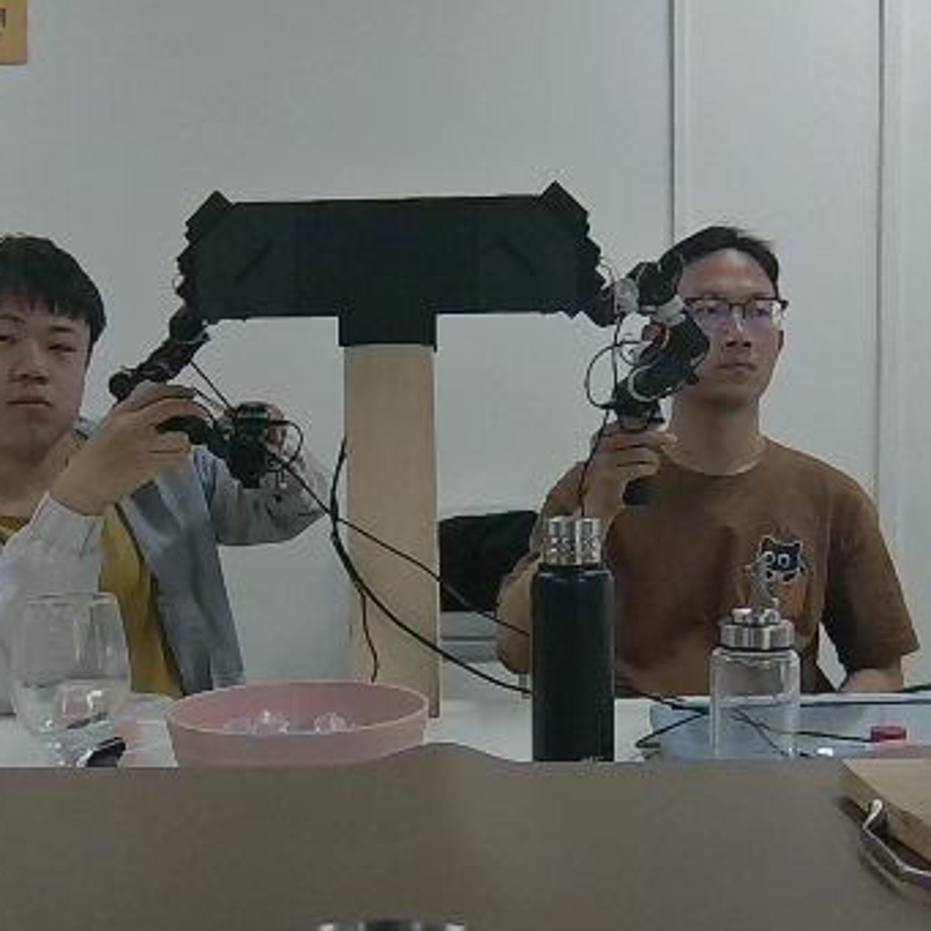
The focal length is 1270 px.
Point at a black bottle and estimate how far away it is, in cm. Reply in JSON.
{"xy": [574, 585], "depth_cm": 104.1}
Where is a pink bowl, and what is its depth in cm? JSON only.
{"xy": [386, 727], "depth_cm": 87.8}
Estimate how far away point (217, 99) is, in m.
2.515
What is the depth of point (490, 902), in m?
0.520
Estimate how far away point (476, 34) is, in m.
2.519
